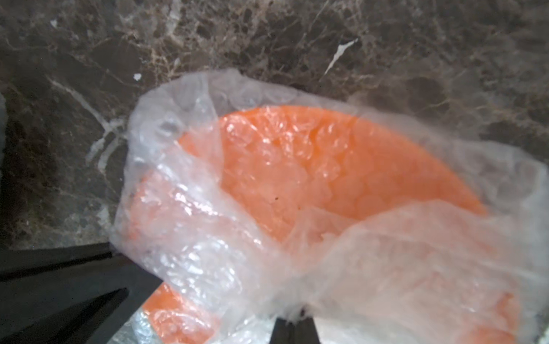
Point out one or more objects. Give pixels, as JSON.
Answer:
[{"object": "plate", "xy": [285, 157]}]

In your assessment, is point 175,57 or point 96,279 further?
point 175,57

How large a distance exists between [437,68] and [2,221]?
0.260m

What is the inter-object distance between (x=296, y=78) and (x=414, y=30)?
5.3cm

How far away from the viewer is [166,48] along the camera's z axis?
129mm

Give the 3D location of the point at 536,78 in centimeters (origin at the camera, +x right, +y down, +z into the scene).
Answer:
(10.4, -3.4, 9.2)

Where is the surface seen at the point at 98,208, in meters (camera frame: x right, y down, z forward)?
(-0.101, 0.020, 0.152)

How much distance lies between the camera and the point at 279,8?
114 millimetres

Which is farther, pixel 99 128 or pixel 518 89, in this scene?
pixel 99 128

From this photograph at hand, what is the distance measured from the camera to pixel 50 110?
151mm

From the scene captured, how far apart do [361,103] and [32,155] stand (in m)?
0.189

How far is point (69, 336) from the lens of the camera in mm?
106

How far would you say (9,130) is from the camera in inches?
6.31

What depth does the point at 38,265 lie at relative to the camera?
9.6 cm

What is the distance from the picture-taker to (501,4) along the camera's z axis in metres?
0.092

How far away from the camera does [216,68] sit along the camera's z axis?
0.407ft

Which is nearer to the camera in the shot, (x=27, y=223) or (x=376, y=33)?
(x=376, y=33)

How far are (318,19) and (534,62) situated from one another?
8.8 cm
